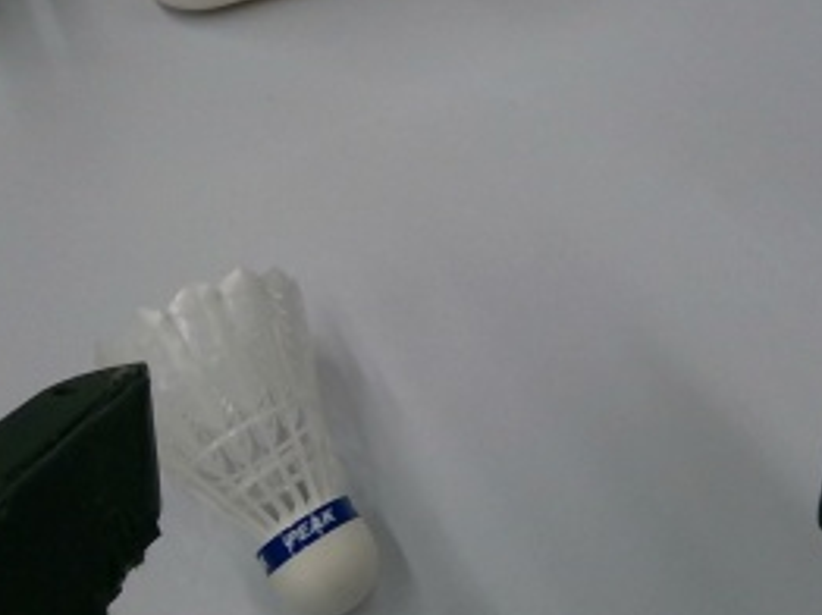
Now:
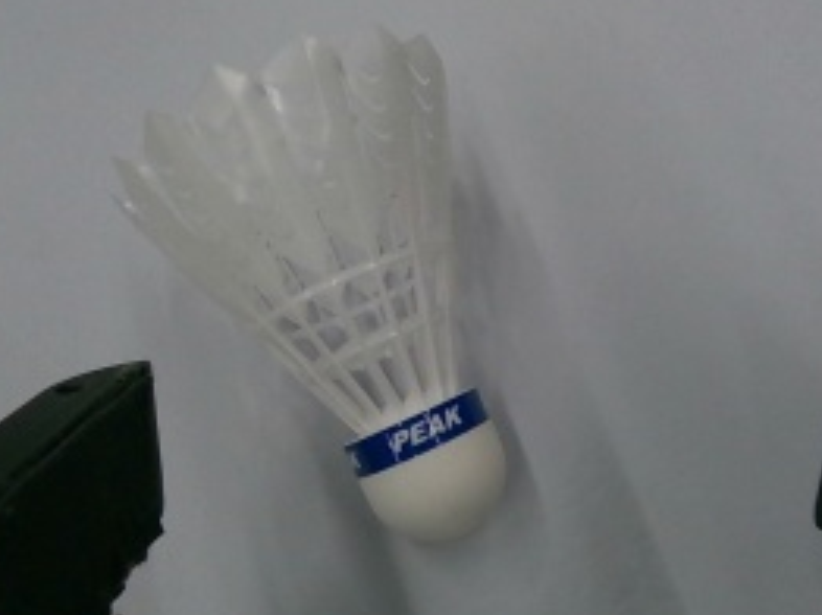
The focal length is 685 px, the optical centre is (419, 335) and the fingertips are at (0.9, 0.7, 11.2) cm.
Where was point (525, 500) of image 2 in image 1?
[403, 581]
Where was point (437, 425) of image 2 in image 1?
[317, 523]
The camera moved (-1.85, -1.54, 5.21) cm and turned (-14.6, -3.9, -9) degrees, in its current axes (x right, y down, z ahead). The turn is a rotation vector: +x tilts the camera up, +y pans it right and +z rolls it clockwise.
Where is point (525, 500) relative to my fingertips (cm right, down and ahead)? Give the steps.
Match in image 1: (403, 581)
Lens distortion: small
With the camera's turn undone = (403, 581) rotated by (14.6, 3.9, 9) degrees = (426, 396)
Disparity in y = 396 - 500 = -104 px
Pixels from centre = 396 - 335 = 61 px
Depth = (focal length * move down - pixels from centre * move ahead) / disparity = (685 * (-1.54) - 61 * 5.21) / (-104) = (-1054.9 - 317.81) / (-104) = -1372.71 / (-104) = 13.2 cm
Right of the camera = (x - centre x) * depth / focal length = (525 - 419) * 13.2 / 685 = 2.0 cm
Down from the camera = (y - centre y) * depth / focal length = (500 - 335) * 13.2 / 685 = 3.2 cm
Offset = (right, down, depth) - fingertips = (2.0, 3.2, 13.2) - (0.9, 0.7, 11.2) = (1.1, 2.5, 2.0) cm
Would closing now pinch that exact spot? no
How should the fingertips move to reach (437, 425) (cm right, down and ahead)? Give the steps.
Match in image 1: (317, 523)
Lens distortion: small
With the camera's turn undone = (317, 523) rotated by (14.6, 3.9, 9) degrees = (353, 330)
Disparity in y = 330 - 425 = -95 px
Pixels from centre = 330 - 335 = -5 px
Depth = (focal length * move down - pixels from centre * move ahead) / disparity = (685 * (-1.54) - (-5) * 5.21) / (-95) = (-1054.9 - (-26.05)) / (-95) = -1028.85 / (-95) = 10.8 cm
Right of the camera = (x - centre x) * depth / focal length = (437 - 419) * 10.8 / 685 = 0.3 cm
Down from the camera = (y - centre y) * depth / focal length = (425 - 335) * 10.8 / 685 = 1.4 cm
Offset = (right, down, depth) - fingertips = (0.3, 1.4, 10.8) - (0.9, 0.7, 11.2) = (-0.6, 0.7, -0.4) cm
Would closing now pinch that exact spot? yes
